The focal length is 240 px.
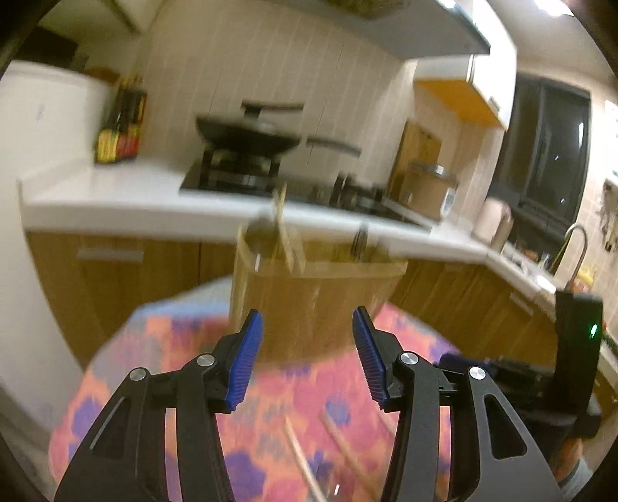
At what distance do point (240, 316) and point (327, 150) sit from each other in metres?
0.936

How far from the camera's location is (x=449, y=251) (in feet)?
2.159

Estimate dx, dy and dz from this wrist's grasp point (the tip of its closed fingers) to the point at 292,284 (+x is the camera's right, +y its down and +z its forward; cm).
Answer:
(-1.4, -1.1, 6.7)

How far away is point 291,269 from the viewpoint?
0.185 metres

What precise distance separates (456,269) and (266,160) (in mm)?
768

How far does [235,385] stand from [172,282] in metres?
0.385

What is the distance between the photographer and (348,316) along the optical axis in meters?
0.259

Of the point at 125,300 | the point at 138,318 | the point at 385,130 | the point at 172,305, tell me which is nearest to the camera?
the point at 138,318

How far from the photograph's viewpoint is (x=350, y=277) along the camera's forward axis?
0.220 metres

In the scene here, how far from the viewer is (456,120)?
112.6 centimetres

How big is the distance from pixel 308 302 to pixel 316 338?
64 mm

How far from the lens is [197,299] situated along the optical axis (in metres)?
0.313

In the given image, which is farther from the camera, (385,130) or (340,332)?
(385,130)

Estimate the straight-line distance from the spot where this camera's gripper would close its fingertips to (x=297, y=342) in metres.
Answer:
0.131

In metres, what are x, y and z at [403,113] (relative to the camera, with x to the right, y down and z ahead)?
(0.487, -0.732, 0.993)

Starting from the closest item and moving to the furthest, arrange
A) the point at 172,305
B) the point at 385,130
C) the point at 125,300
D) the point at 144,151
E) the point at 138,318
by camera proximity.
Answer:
the point at 138,318 < the point at 172,305 < the point at 125,300 < the point at 144,151 < the point at 385,130

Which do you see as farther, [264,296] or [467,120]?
[467,120]

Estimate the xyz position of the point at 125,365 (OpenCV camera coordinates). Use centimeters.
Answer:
(-19.8, 11.9, 17.9)

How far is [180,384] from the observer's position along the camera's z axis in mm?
61

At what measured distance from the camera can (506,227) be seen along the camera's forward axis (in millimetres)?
815

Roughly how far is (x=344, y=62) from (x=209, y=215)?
0.939m

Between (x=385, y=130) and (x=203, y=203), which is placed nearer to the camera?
(x=203, y=203)

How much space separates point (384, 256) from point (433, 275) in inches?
21.20

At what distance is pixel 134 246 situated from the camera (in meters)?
0.320

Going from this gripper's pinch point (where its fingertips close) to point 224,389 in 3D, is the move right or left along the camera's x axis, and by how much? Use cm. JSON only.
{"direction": "left", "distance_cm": 2.8}

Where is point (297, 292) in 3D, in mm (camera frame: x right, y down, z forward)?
(-10, 32, 205)

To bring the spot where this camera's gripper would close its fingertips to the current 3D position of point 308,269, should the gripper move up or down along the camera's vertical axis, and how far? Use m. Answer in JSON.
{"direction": "up", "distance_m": 0.024}
